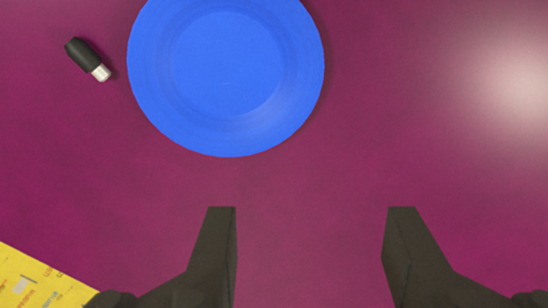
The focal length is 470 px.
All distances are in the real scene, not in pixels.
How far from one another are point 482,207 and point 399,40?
0.715 feet

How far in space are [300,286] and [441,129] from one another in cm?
24.4

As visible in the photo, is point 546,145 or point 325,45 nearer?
point 325,45

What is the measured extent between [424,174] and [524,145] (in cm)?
10.4

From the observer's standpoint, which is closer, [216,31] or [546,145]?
[216,31]

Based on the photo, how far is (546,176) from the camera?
0.495m

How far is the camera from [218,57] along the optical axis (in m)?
0.413

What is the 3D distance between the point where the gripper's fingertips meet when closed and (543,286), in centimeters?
57.3

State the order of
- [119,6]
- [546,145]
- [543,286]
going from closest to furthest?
1. [119,6]
2. [546,145]
3. [543,286]

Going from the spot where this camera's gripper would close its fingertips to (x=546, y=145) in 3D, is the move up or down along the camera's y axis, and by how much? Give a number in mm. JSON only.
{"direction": "up", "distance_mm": 29}

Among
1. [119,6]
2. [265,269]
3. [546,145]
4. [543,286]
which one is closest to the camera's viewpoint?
[119,6]

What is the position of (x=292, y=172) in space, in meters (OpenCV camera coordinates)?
(0.019, 0.018, 0.477)

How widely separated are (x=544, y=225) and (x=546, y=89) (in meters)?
0.169

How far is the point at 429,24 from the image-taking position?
0.413 m

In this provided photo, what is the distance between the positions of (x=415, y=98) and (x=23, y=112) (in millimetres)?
368

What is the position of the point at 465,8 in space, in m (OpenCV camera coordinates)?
(0.167, -0.127, 0.407)

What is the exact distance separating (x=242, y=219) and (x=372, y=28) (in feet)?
0.774

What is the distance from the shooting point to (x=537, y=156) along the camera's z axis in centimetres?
48.3

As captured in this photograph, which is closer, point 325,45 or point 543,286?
point 325,45

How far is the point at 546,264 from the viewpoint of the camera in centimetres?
55.5

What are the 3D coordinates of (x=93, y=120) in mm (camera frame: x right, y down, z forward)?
(-170, -31, 441)

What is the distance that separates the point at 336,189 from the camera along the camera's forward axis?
0.490m

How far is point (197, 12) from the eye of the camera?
0.392 m

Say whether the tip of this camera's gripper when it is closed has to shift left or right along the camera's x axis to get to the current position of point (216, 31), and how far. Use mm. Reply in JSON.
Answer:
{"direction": "left", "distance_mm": 58}

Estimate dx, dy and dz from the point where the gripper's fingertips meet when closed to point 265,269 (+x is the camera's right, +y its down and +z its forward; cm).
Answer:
(-1.9, 11.3, 41.9)

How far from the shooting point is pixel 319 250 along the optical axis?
52.9 centimetres

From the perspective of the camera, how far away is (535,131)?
0.469 m
